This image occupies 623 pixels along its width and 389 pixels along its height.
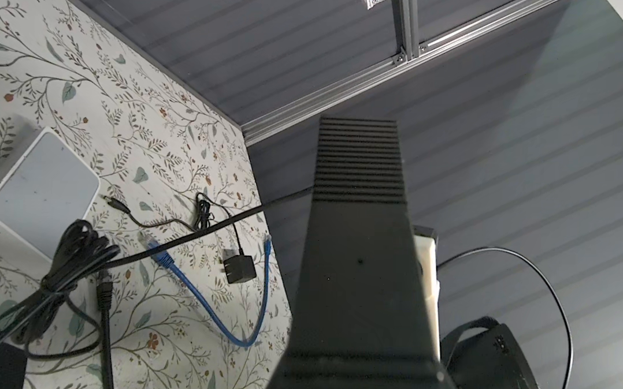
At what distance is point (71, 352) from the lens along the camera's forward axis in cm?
35.4

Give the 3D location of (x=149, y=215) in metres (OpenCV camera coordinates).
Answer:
(-0.192, 0.019, 0.506)

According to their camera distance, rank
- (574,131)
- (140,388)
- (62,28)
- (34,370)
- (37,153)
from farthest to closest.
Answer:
(574,131) > (62,28) > (140,388) > (37,153) > (34,370)

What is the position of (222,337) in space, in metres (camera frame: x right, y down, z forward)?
(-0.113, 0.172, 0.565)

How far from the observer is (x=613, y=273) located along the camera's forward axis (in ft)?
2.39

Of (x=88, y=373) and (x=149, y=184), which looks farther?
(x=149, y=184)

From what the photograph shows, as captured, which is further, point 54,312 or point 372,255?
point 54,312

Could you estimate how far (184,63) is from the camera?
0.73 meters

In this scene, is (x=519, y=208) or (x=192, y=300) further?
(x=519, y=208)

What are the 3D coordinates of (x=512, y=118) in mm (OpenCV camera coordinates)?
(465, -165, 832)

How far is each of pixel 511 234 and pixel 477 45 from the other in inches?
17.03

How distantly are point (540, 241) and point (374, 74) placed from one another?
512 mm

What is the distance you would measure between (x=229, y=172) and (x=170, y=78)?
19.6 centimetres

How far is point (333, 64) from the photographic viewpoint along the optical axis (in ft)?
2.87

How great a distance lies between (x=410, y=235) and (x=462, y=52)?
37.36 inches

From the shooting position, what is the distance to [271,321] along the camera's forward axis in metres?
0.72

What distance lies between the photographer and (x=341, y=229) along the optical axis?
8.5 cm

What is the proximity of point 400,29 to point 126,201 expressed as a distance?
0.64 metres

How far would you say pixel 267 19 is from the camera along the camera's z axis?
26.82 inches

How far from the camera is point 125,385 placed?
1.286 feet

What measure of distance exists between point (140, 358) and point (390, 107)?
710 millimetres

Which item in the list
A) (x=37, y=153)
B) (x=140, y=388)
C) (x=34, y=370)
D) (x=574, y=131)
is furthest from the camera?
(x=574, y=131)

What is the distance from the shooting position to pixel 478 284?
79.9 cm
